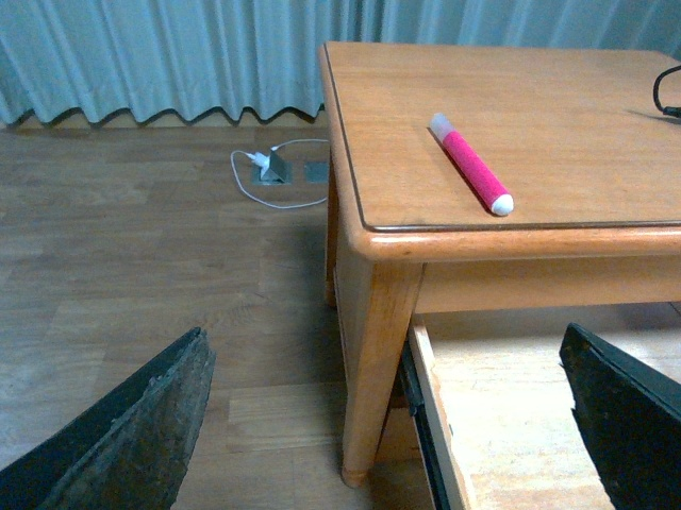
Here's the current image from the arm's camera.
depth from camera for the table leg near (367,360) About 0.378 m.
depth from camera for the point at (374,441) About 0.506 m.
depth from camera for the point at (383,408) About 0.443 m.
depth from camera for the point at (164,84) About 1.373 m.
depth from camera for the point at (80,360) About 0.783 m.
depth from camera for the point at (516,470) About 0.361 m.
